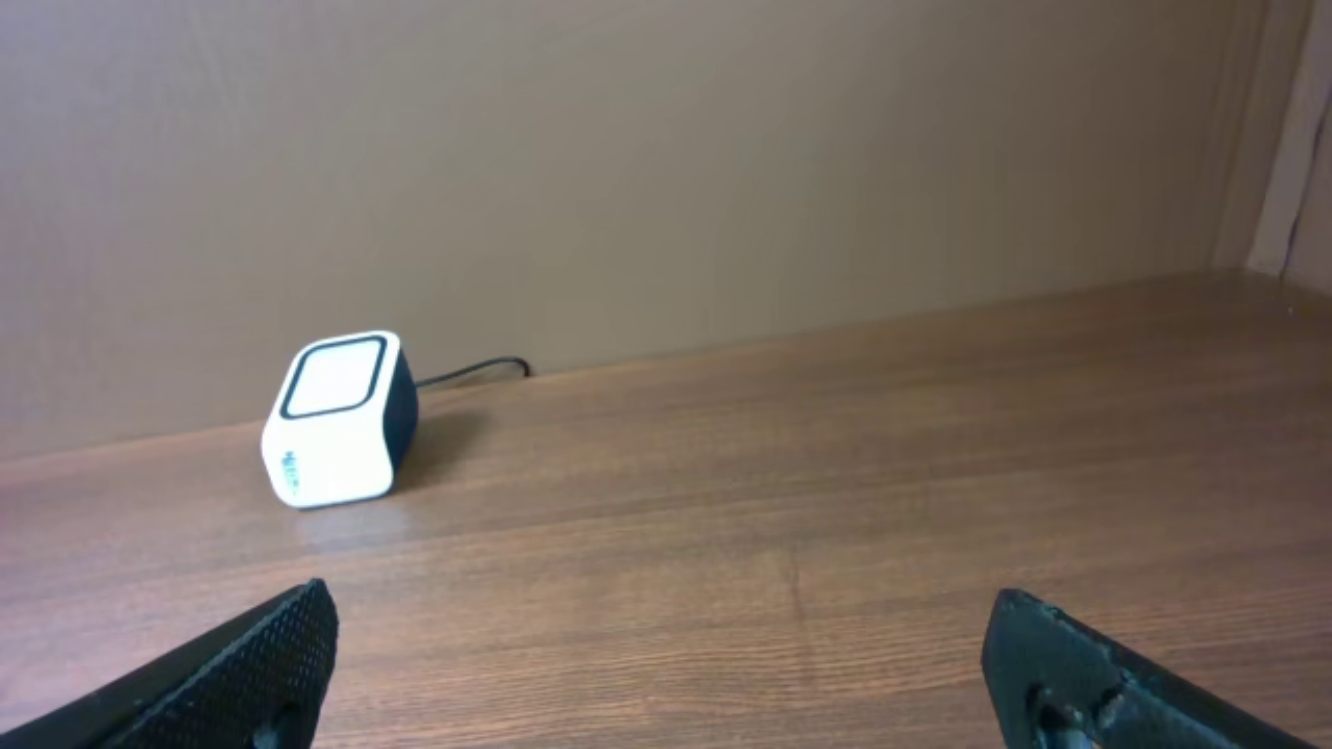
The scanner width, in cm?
approximately 10.7 cm

